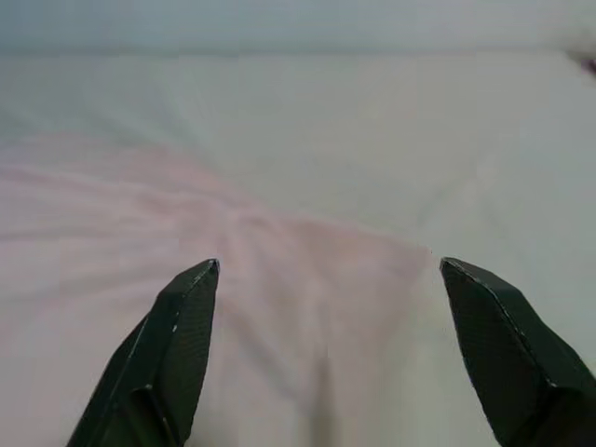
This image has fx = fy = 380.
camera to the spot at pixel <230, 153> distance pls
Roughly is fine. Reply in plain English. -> 48 cm, roughly.
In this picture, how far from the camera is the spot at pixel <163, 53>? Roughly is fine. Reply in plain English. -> It's 85 cm away.
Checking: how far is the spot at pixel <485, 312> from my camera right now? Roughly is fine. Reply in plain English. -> It's 8 cm away.
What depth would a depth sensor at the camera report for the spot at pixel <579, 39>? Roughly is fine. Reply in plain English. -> Maybe 85 cm.
